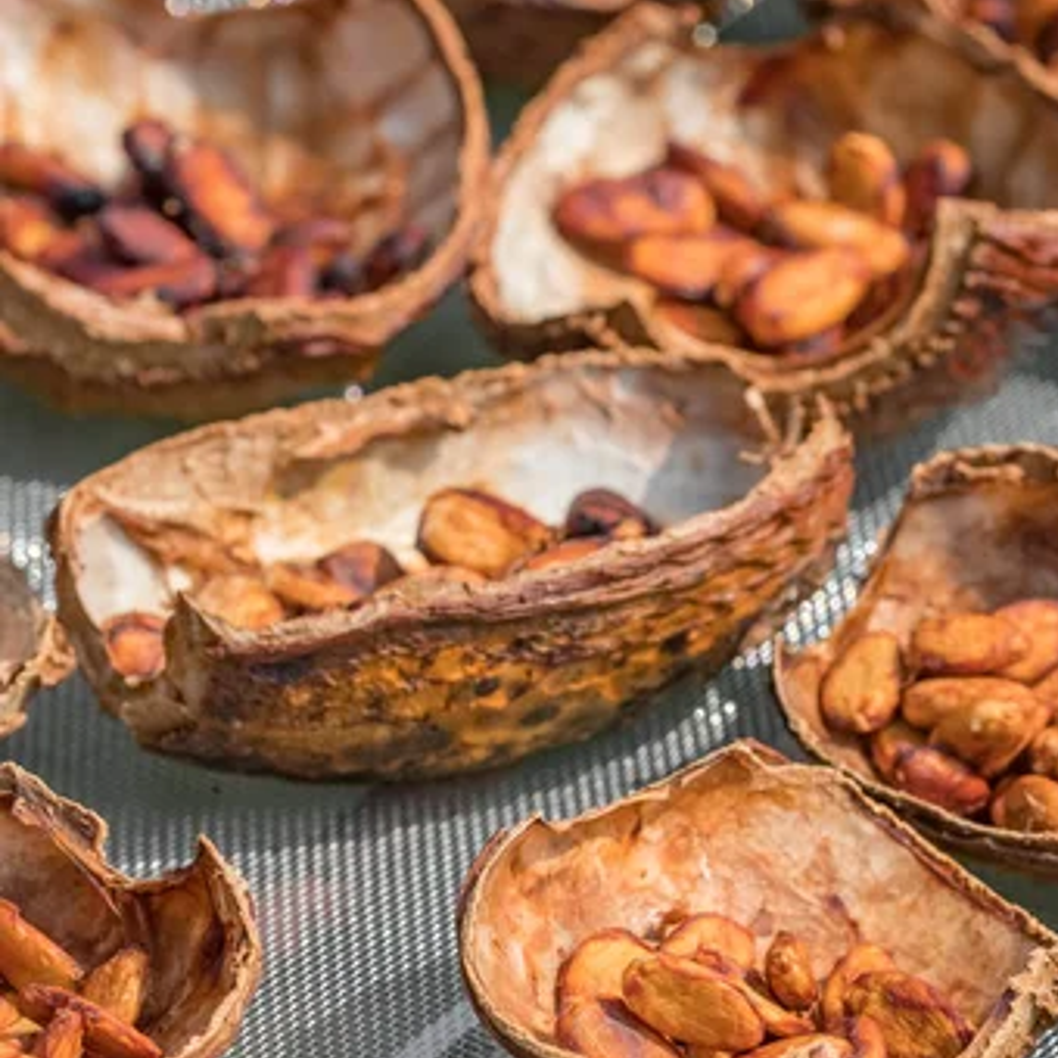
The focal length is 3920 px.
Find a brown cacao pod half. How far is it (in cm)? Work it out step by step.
Position in the image: (452, 630)
Edge pixels: (73, 630), (851, 486)
Size in the image = √((851 − 73)² + (630 − 486)²) = 791 px
True size ≈ 14.0 cm
Depth = focal length × true size ÷ size in the image = 3920 × 14.0 ÷ 791 = 69.4 cm
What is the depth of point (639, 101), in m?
0.821
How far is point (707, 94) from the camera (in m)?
0.829
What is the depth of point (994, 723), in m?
0.680
